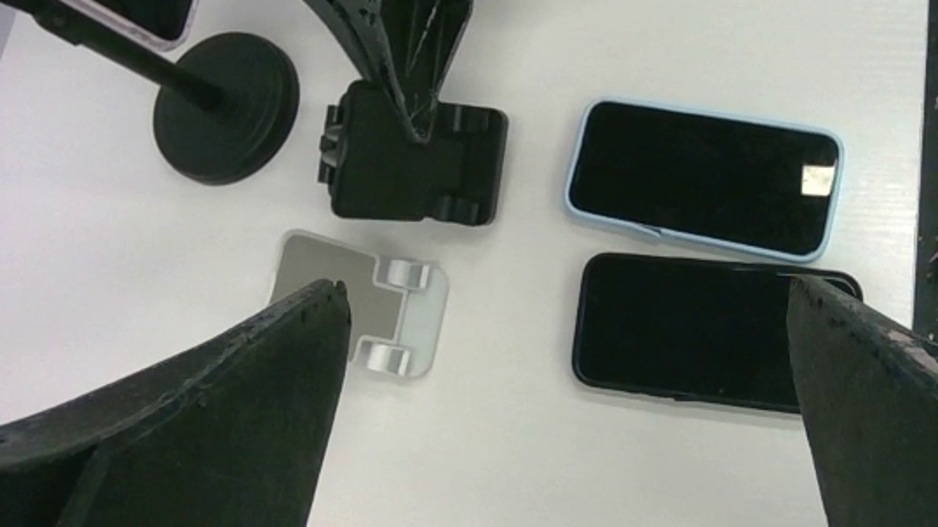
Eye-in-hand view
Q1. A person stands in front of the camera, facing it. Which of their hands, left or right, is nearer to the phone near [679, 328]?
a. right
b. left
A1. b

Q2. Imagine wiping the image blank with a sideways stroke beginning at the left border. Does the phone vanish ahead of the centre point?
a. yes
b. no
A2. b

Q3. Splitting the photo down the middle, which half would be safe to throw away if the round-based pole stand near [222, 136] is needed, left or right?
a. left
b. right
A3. b

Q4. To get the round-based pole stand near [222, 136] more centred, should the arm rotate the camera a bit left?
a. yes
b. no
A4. a

